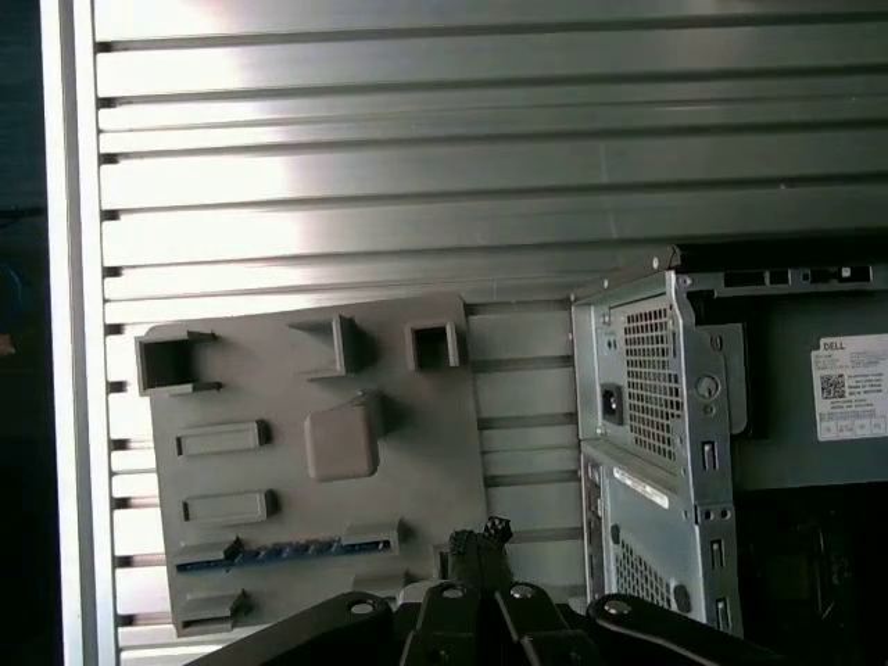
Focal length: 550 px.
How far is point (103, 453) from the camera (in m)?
0.373
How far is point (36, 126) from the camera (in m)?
1.234
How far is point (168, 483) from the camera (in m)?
0.367
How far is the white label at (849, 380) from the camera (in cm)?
23.1
